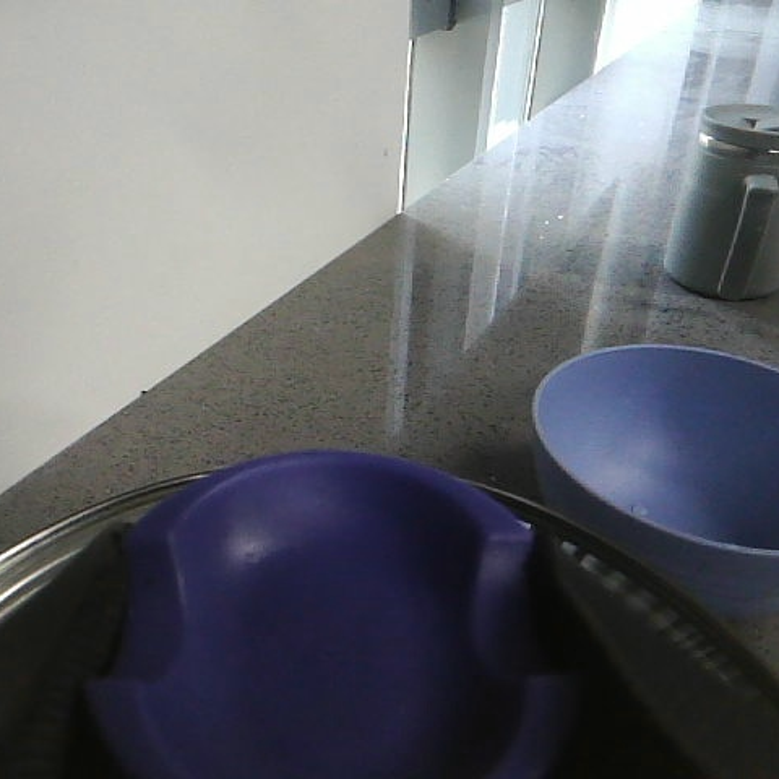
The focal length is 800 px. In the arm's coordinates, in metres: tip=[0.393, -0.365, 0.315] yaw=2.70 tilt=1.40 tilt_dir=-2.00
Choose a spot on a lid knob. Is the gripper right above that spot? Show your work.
Lid knob: at (330, 617)
Going straight down, the gripper lands at: (327, 584)
Error right in the picture ≈ 0.001 m
Error up in the picture ≈ -0.009 m
Picture right, in the arm's axes = (cos(yaw), sin(yaw)) = (cos(2.70), sin(2.70)) = (-0.904, 0.427)
Picture up, in the arm's axes = (-sin(yaw), cos(yaw)) = (-0.427, -0.904)
Move = error right * picture right + error up * picture up = 0.001 * (-0.904, 0.427) + (-0.009) * (-0.427, -0.904) = (0.003, 0.009) m
New position = tip + move = (0.393, -0.365) + (0.003, 0.009) = (0.396, -0.356) m
Length of the move = sqrt(0.003^2 + 0.009^2) = 0.009 m
Lined up (within 0.02 m)? 0.009 < 0.02, so yes
